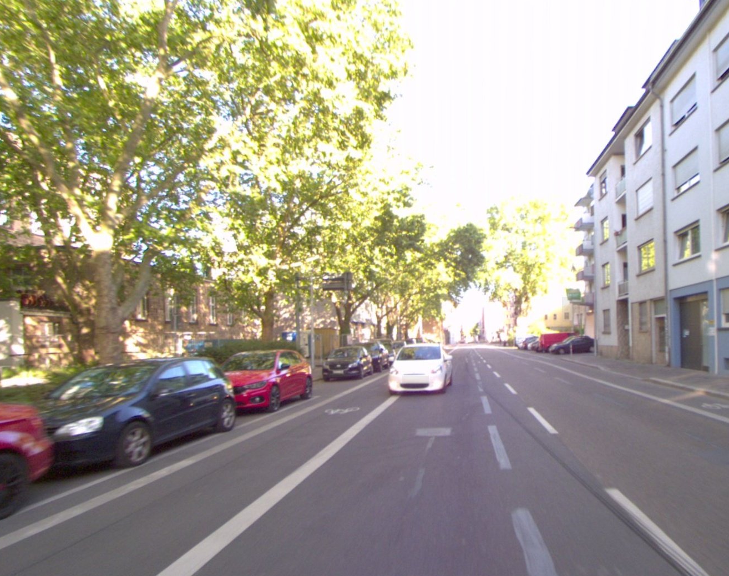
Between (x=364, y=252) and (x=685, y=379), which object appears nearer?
(x=685, y=379)

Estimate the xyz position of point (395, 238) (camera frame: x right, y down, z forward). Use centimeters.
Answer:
(198, -263, 2800)

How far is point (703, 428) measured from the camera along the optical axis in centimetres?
812

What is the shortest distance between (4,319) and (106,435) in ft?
91.5

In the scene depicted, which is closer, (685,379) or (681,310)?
(685,379)

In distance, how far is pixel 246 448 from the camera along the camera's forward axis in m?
8.76

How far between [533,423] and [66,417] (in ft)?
24.1

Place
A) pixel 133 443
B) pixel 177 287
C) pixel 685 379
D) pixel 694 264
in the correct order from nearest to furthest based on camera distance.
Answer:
1. pixel 133 443
2. pixel 685 379
3. pixel 694 264
4. pixel 177 287

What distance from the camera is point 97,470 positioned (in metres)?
6.89

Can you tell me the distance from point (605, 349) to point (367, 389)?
19.5 metres

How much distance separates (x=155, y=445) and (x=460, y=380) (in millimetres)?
13494

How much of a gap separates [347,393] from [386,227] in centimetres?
868

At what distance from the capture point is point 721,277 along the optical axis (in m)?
15.5

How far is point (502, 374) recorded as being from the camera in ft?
69.2

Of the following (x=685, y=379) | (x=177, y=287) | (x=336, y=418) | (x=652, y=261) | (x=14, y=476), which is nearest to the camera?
(x=14, y=476)

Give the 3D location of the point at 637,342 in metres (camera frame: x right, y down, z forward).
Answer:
(14.26, 2.76, 23.96)

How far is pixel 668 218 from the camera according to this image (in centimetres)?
2009

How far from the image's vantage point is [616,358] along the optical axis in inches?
1080

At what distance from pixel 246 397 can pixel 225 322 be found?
43.1 meters

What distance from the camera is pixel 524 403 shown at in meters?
11.9

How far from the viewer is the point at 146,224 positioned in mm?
18311

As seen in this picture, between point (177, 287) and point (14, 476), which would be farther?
point (177, 287)

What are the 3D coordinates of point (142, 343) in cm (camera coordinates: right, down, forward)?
(-1576, 434, 4089)
